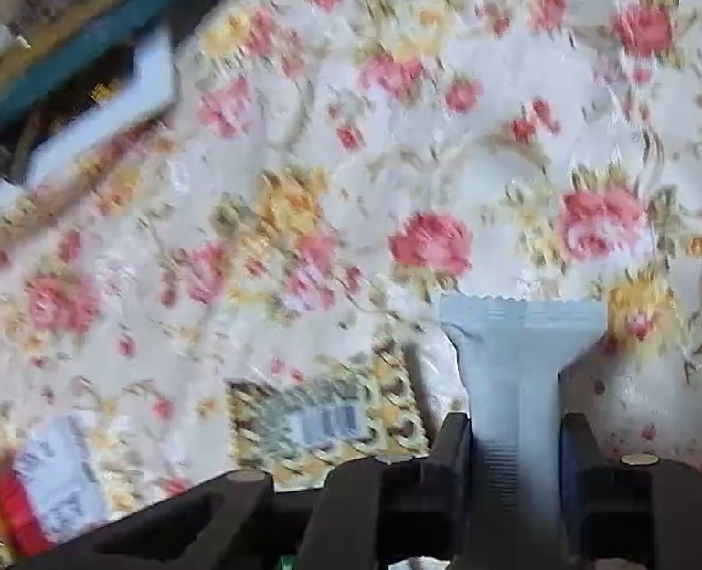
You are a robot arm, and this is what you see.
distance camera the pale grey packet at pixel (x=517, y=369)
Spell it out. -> five inches
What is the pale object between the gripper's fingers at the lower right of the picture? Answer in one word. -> Packet
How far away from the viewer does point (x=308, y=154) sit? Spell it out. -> ten inches
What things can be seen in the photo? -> Floral cloth, pale wrapped bar, patterned packet with a barcode, red-and-white packet, black gripper
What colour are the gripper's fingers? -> Black
